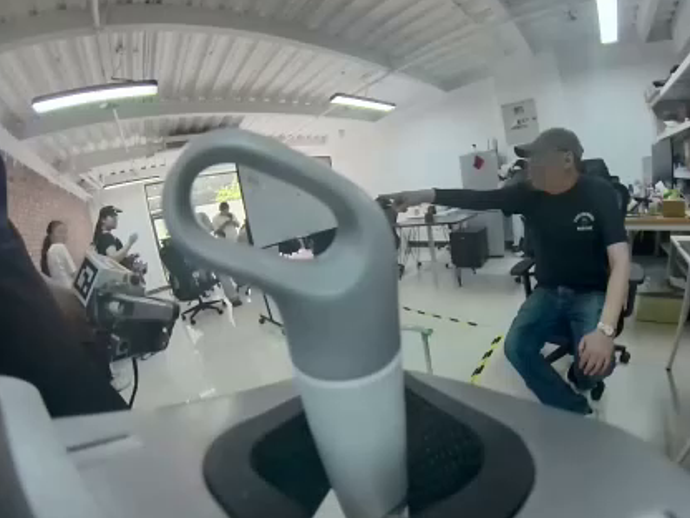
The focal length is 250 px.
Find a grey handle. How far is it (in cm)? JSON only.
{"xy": [335, 301], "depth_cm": 6.1}
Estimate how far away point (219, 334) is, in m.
2.47
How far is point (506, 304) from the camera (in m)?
2.10
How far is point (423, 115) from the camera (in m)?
4.18
